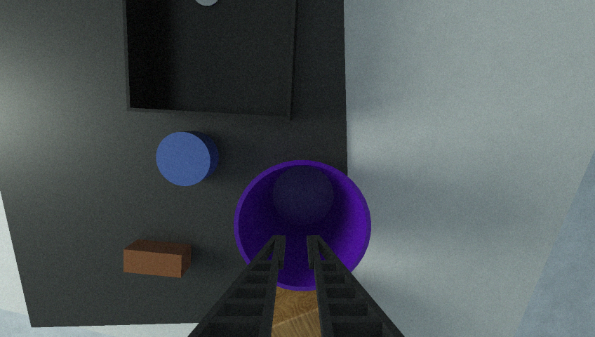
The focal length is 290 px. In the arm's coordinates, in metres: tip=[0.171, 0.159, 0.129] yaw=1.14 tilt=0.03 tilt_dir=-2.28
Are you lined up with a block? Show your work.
Block: pixel (295, 314)
Spot straight below the gripper: (299, 189)
Gap right in the picture ≈ -0.002 m
Gap up in the picture ≈ -0.088 m
Picture right, in the arm's axes = (cos(yaw), sin(yaw)) = (cos(1.14), sin(1.14)) = (0.418, 0.909)
Picture up, in the arm's axes = (-sin(yaw), cos(yaw)) = (-0.909, 0.418)
Move = gap right · picture right + gap up · picture up = -0.002 · (0.418, 0.909) + (-0.088) · (-0.909, 0.418) = (0.079, -0.039) m
Target = tip + move = (0.171, 0.159) + (0.079, -0.039) = (0.250, 0.120) m
Distance to move = √(0.079² + (-0.039)²) = 0.088 m
Lined up (within 0.02 m)? 0.088 ≥ 0.02, so no
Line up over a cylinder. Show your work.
Cylinder: pixel (186, 157)
Spot straight below the gripper: (299, 189)
Gap right in the picture ≈ -0.092 m
Gap up in the picture ≈ 0.031 m
Picture right, in the arm's axes = (cos(yaw), sin(yaw)) = (cos(1.14), sin(1.14)) = (0.418, 0.909)
Picture up, in the arm's axes = (-sin(yaw), cos(yaw)) = (-0.909, 0.418)
Move = gap right · picture right + gap up · picture up = -0.092 · (0.418, 0.909) + 0.031 · (-0.909, 0.418) = (-0.067, -0.071) m
Target = tip + move = (0.171, 0.159) + (-0.067, -0.071) = (0.104, 0.088) m
Distance to move = √((-0.067)² + (-0.071)²) = 0.098 m
Already lined up (within 0.02 m)? 0.098 ≥ 0.02, so no
